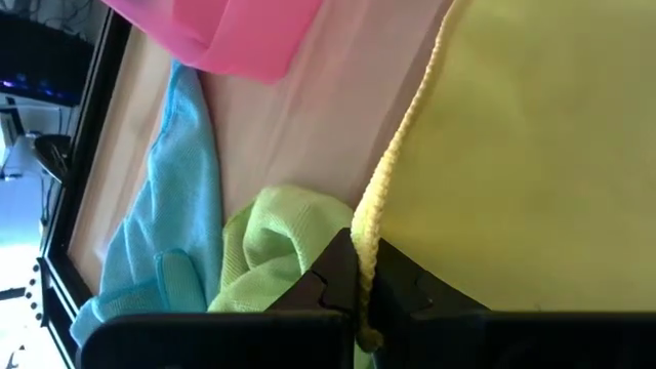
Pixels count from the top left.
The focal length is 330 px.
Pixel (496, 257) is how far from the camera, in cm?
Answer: 15.8 cm
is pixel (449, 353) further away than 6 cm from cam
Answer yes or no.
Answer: No
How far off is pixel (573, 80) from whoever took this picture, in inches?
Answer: 5.7 in
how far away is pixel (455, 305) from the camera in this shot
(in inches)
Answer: 2.3 in
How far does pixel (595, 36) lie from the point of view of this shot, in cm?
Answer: 14.2 cm
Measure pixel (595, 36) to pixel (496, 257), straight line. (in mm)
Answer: 106 mm
